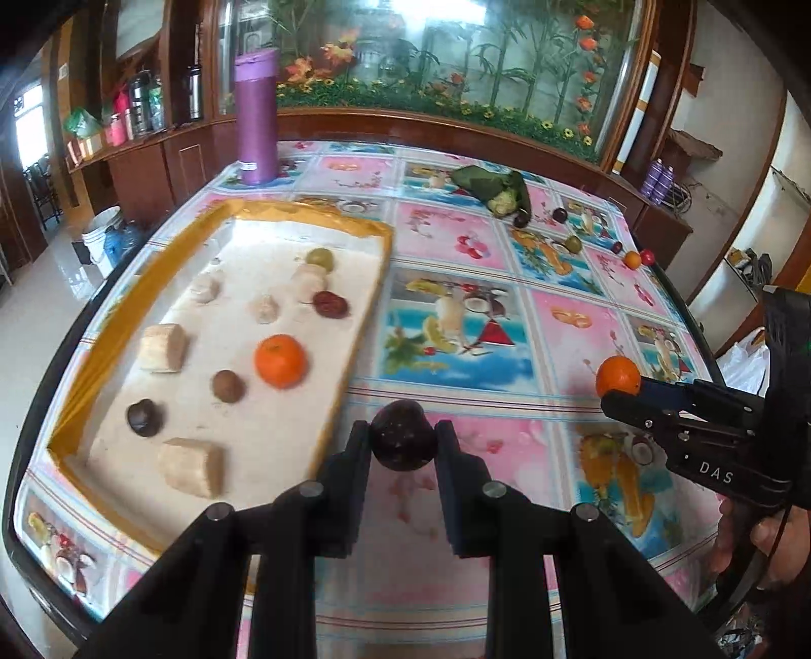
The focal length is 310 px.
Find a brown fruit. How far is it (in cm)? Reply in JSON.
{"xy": [228, 387], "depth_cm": 17.7}
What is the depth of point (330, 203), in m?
0.366
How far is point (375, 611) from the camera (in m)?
0.122
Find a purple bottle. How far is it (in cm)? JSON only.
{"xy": [257, 117], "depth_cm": 31.7}
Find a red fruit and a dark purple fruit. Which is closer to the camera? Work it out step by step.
Red fruit: at (330, 303), depth ≈ 23.3 cm
Dark purple fruit: at (402, 435), depth ≈ 11.1 cm
Compare the depths: 11.1 < 23.3
Closer: dark purple fruit
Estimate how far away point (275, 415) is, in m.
0.187
